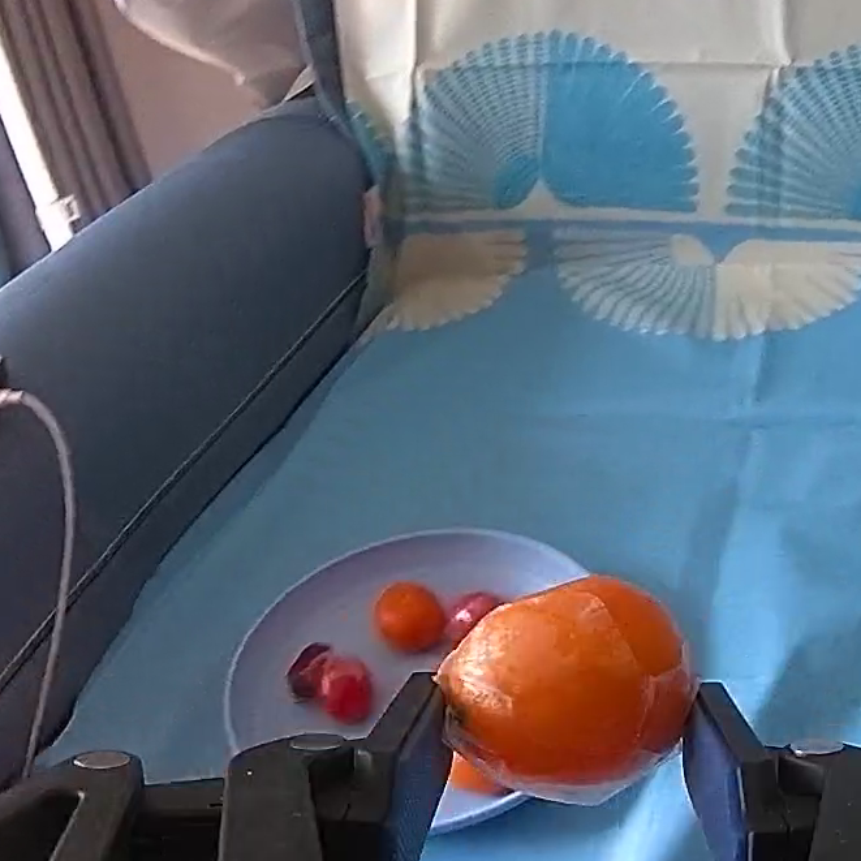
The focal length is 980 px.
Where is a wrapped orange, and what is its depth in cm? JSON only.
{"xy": [572, 689], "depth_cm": 12.2}
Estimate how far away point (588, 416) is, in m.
0.659
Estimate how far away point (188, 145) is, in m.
1.164
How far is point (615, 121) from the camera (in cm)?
78.1
